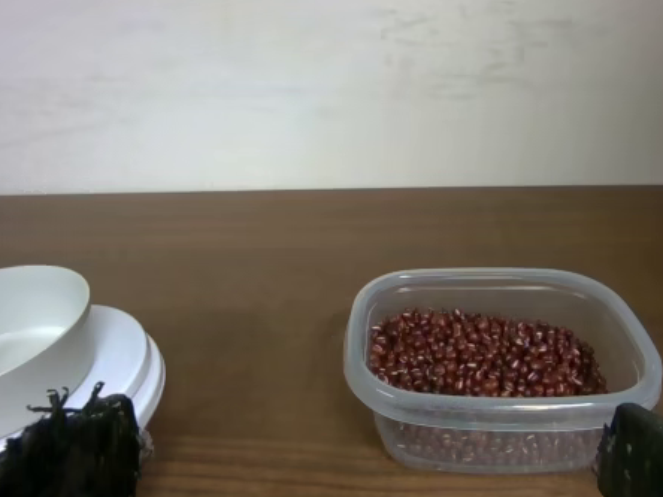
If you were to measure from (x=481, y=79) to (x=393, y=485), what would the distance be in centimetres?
45.2

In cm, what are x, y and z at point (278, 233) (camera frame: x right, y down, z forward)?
(-5.6, -1.6, 53.7)

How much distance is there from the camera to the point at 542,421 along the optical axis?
0.21 m

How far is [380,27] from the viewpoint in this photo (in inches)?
20.97

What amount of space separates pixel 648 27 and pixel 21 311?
63.5 cm

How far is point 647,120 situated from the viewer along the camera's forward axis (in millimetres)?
541

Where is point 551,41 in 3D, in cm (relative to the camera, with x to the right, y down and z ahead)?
(24.4, -23.1, 51.4)

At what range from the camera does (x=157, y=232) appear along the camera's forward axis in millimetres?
562

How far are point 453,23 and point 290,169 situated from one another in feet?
0.85

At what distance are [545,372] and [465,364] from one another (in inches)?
1.79

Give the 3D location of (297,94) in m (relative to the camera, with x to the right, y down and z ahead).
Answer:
(-0.039, -0.183, 0.581)

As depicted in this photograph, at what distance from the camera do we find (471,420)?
21.5 cm

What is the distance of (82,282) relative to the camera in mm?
309

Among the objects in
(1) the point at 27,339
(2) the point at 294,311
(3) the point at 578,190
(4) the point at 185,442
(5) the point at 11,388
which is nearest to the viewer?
(5) the point at 11,388

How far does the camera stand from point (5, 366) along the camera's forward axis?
0.32 metres

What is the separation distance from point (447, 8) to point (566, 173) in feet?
0.82

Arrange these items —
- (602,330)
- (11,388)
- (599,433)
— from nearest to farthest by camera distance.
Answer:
1. (599,433)
2. (11,388)
3. (602,330)

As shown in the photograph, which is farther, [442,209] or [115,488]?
[442,209]

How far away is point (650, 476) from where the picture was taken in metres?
0.08

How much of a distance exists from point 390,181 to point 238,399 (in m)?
0.37

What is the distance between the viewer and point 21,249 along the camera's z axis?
0.55m

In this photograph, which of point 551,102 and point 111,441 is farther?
point 551,102
